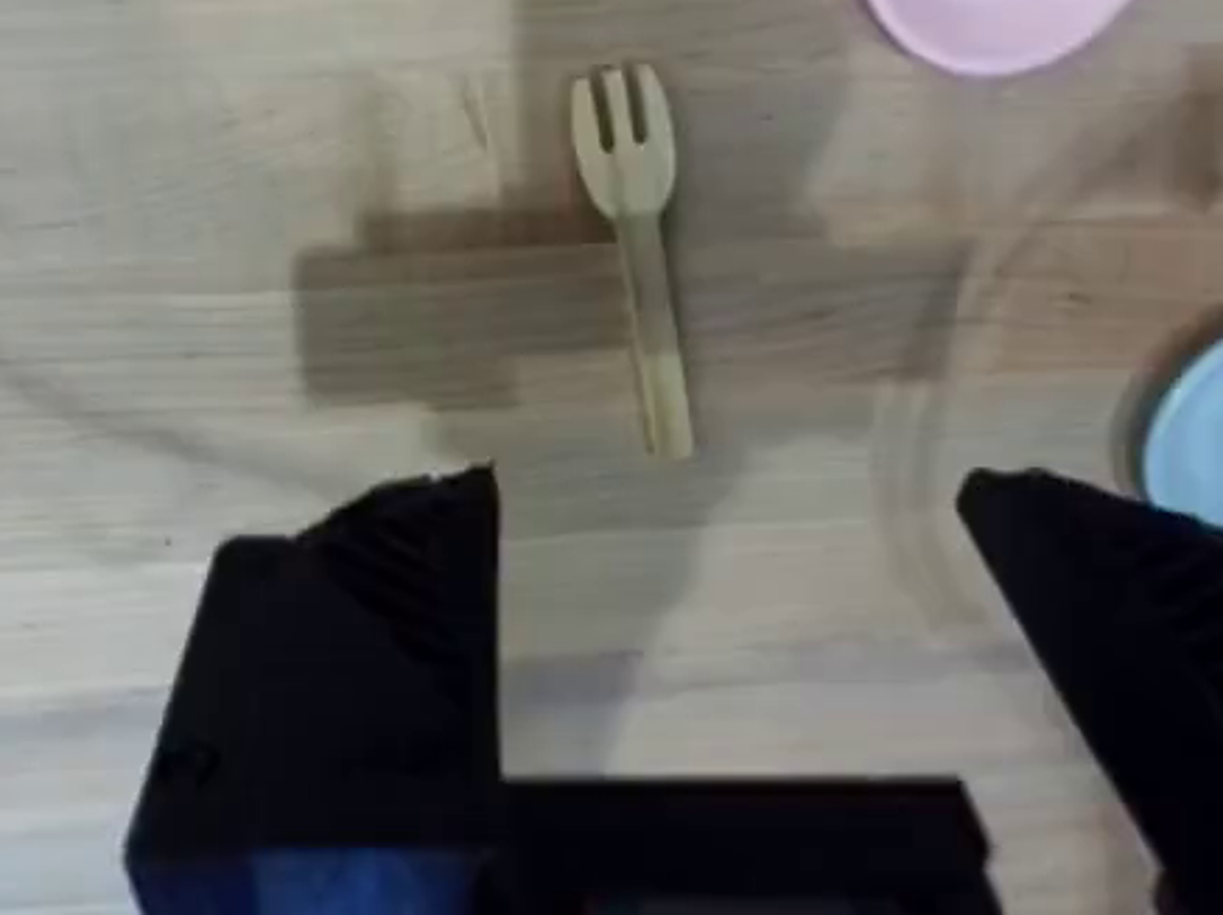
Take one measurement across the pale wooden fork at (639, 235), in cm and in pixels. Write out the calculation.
True span ≈ 11.2 cm
Endpoints: (612, 67), (676, 456)
Span in the image = √((676 - 612)² + (456 - 67)²) = 394 px
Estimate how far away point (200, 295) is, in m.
0.27
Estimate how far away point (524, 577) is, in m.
0.32
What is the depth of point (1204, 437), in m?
0.32
